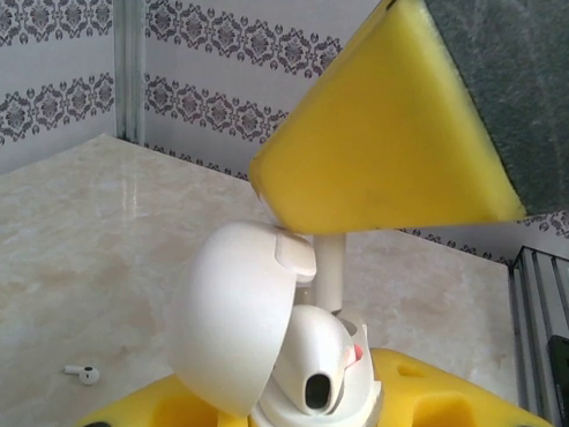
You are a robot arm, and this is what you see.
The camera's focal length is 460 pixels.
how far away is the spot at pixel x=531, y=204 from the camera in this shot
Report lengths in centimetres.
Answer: Close to 6.2 cm.
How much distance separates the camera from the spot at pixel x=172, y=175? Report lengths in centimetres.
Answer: Looks like 73.0 cm.
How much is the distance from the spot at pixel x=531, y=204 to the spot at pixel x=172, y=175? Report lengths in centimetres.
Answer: 70.3 cm or so.
